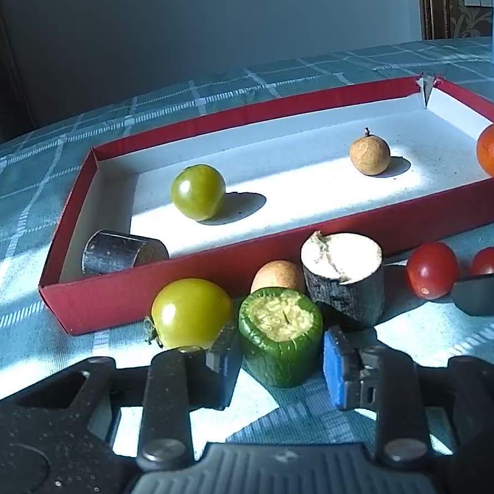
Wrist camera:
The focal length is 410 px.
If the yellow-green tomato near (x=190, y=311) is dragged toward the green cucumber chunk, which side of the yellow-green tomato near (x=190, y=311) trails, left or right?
left

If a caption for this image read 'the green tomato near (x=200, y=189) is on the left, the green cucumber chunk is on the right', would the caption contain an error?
no

